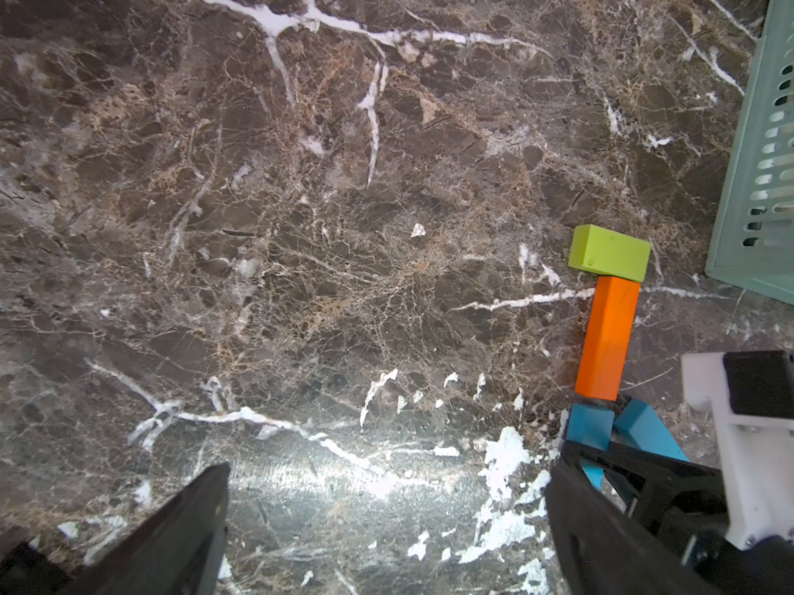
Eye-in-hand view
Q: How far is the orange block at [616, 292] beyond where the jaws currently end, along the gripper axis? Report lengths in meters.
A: 0.168m.
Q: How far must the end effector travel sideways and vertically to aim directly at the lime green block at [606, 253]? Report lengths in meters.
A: 0.163m to the right, 0.003m up.
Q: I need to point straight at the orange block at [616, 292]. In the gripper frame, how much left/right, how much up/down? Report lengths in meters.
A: 0.174m to the right, 0.024m down.
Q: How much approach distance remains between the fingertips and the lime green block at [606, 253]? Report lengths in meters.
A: 0.176m.
